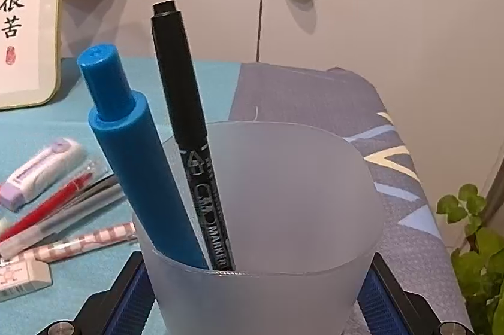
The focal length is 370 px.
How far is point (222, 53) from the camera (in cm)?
63.1
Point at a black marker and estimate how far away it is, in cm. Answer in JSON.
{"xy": [174, 59], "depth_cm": 7.4}
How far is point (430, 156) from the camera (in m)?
0.68
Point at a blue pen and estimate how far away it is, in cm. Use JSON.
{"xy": [121, 121], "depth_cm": 6.3}
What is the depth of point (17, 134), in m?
0.29
